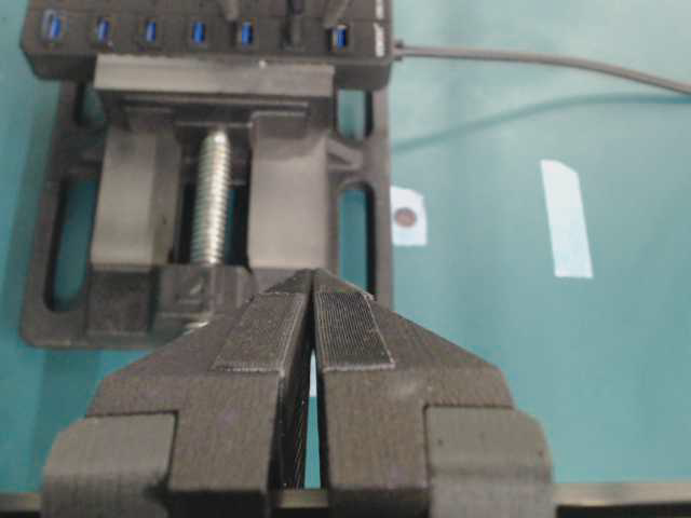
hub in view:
yep
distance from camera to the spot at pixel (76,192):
32.5 centimeters
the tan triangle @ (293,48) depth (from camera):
not in view
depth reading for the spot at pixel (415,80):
36.4 centimeters
